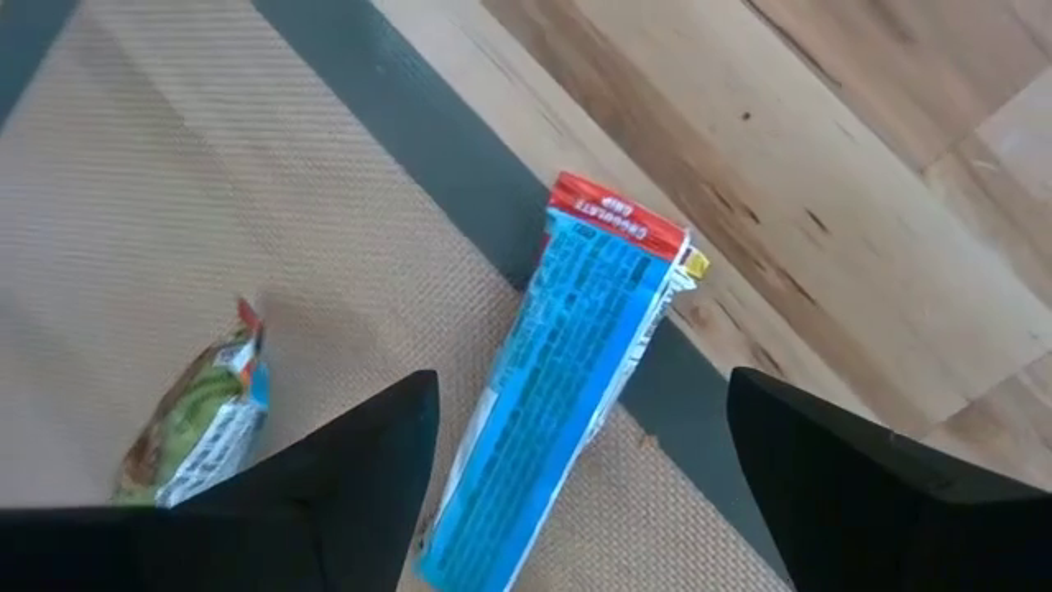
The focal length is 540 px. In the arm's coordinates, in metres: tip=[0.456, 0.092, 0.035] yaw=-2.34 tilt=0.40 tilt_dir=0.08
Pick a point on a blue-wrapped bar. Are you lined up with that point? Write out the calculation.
Blue-wrapped bar: at (567, 370)
Where the gripper would land: (602, 370)
Gap right in the image ≈ -0.009 m
Gap up in the image ≈ -0.001 m
Image right, in the arm's axes = (cos(yaw), sin(yaw)) = (cos(-2.34), sin(-2.34)) = (-0.696, -0.718)
Image up, in the arm's axes = (-sin(yaw), cos(yaw)) = (0.718, -0.696)
Move = gap right × image right + gap up × image up = -0.009 × (-0.696, -0.718) + (-0.001) × (0.718, -0.696) = (0.006, 0.007) m
New position = tip + move = (0.456, 0.092) + (0.006, 0.007) = (0.462, 0.099) m
Distance to move = √(0.006² + 0.007²) = 0.009 m
Lined up (within 0.02 m)? 0.009 < 0.02, so yes
